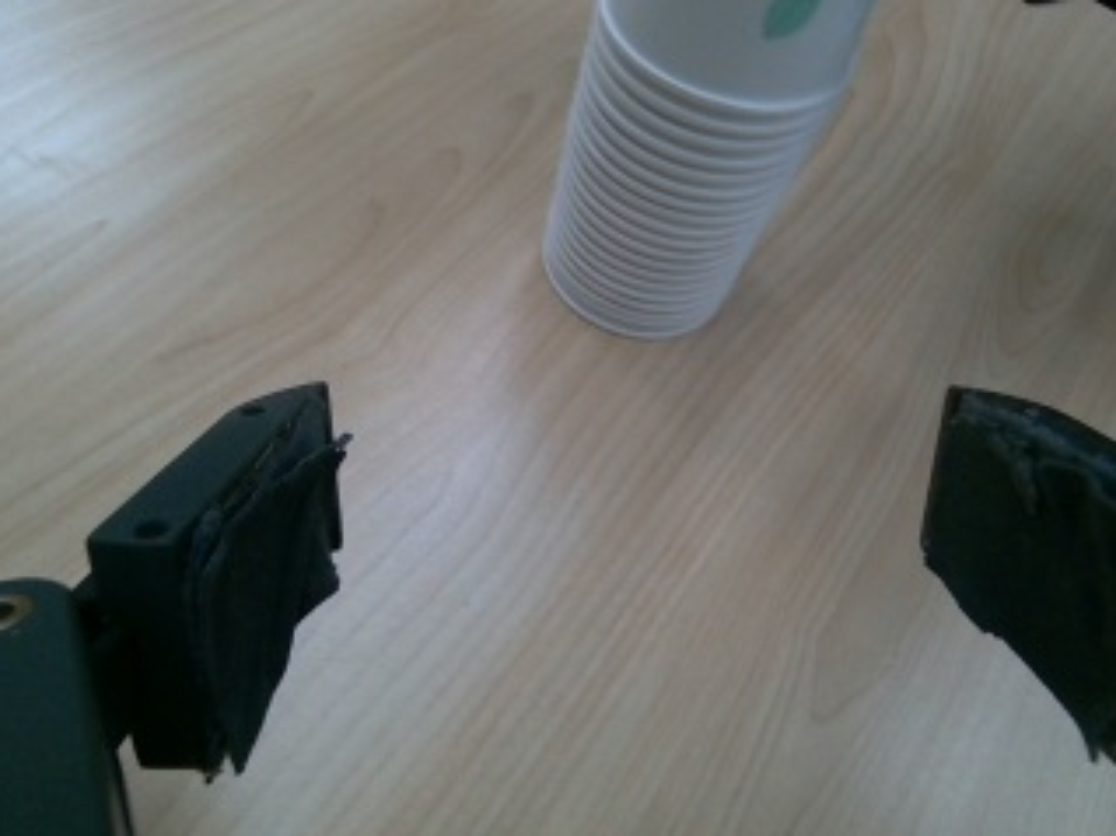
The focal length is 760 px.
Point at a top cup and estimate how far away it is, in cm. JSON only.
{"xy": [753, 54], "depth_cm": 17.9}
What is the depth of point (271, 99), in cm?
30.3
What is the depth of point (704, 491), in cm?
24.8
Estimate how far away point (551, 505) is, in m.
0.24
